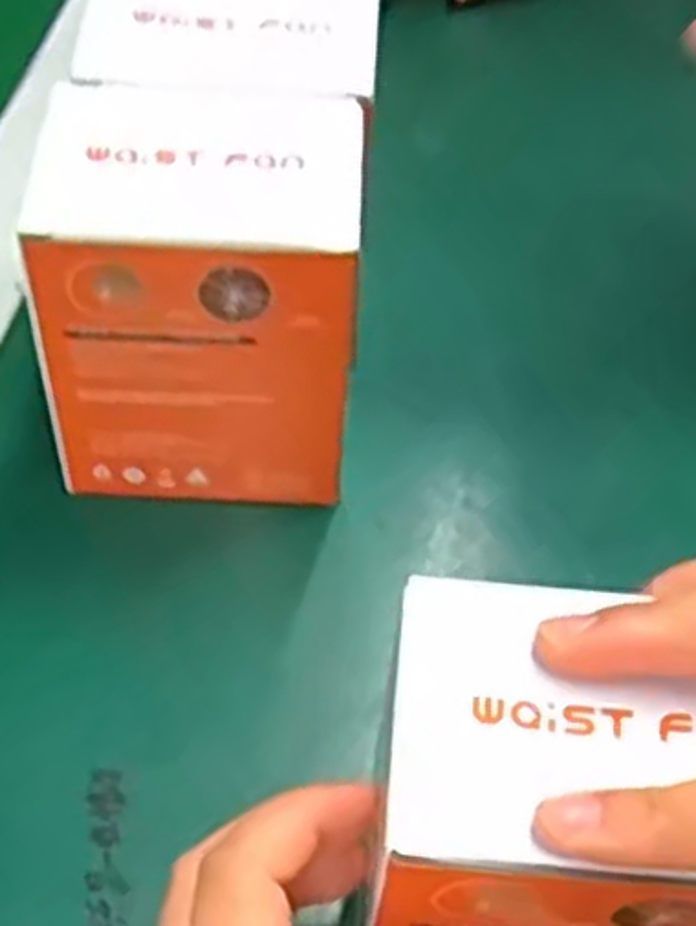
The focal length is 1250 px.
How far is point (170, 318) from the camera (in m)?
0.333
